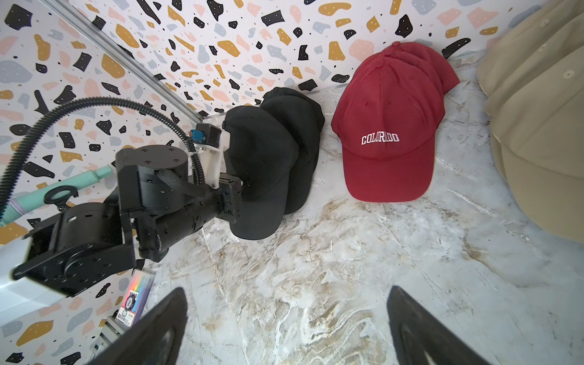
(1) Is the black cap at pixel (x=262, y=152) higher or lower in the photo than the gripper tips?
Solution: higher
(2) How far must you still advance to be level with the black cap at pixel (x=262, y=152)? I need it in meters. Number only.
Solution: 0.334
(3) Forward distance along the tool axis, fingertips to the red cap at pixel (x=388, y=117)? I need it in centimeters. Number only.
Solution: 31.2
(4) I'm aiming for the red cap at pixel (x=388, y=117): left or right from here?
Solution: right
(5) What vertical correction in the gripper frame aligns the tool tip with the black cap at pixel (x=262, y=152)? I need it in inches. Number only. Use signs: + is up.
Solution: -1.9
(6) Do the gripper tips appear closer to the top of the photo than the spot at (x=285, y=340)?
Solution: yes
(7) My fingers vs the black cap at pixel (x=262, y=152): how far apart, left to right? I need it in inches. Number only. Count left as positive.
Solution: +2.1
